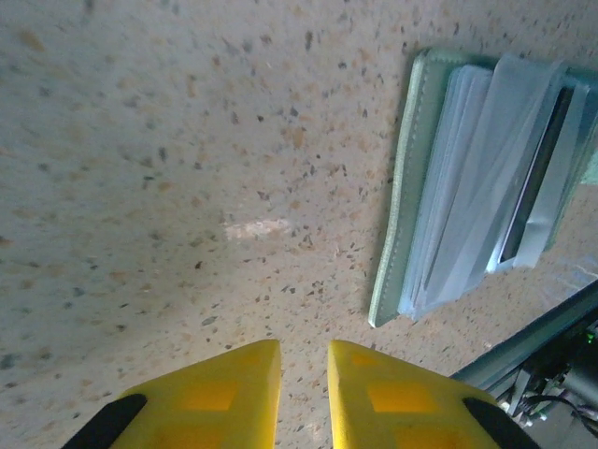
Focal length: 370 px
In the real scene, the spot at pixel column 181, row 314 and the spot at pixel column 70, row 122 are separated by 2 inches, point to point.
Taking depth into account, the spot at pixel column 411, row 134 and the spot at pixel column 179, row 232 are 3 inches apart.
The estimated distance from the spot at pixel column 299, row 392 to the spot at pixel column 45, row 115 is 5 inches.
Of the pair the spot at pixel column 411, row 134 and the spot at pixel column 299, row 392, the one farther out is the spot at pixel column 299, row 392.
